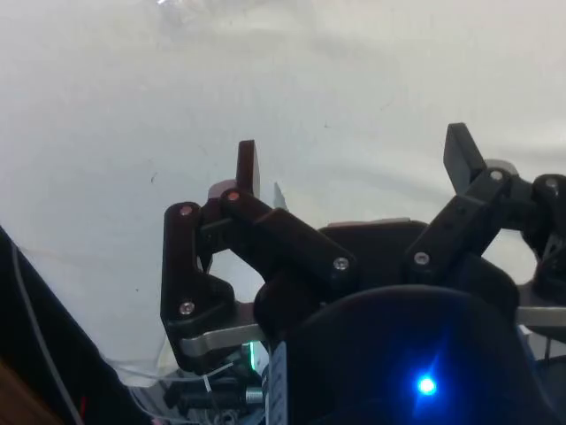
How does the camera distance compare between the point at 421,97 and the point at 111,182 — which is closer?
the point at 421,97

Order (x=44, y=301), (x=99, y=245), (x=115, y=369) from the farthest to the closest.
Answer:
(x=115, y=369)
(x=44, y=301)
(x=99, y=245)

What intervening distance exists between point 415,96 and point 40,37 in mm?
408

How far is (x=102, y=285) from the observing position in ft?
2.590

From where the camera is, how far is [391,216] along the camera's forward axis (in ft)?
2.397

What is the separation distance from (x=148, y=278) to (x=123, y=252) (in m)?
0.058

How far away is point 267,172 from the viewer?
67.6 cm

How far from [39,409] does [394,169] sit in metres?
0.809

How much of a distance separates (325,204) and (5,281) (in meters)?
0.478

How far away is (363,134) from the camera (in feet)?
2.123

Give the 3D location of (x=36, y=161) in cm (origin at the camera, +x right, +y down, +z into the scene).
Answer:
(-29.8, -7.3, 65.2)

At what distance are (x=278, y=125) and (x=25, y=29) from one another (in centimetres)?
28.1

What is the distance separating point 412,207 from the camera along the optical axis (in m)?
0.723

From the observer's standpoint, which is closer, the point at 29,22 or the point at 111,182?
the point at 29,22

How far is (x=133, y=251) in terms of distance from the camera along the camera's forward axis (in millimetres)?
752

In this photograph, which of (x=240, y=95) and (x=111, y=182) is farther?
(x=111, y=182)

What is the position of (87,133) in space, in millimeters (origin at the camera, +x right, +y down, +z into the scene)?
(-229, -103, 631)

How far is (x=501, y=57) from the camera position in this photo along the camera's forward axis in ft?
1.948

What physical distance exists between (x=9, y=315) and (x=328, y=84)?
64.0 cm

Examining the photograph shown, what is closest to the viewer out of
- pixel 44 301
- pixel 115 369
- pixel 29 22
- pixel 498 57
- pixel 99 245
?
pixel 29 22

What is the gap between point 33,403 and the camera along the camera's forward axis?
1.008 meters

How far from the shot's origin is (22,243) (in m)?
0.731

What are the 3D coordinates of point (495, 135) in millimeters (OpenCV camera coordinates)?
(256, -105, 657)
